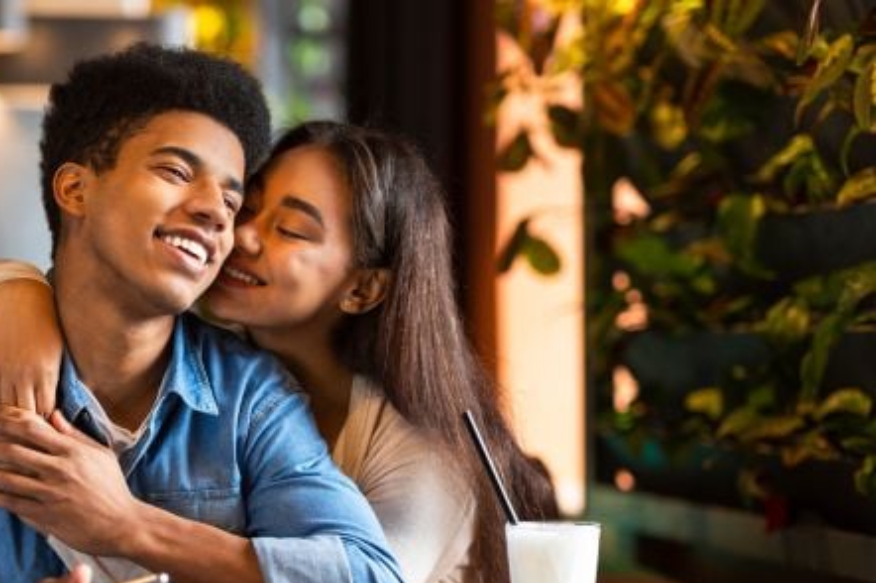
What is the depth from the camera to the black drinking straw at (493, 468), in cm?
200.8
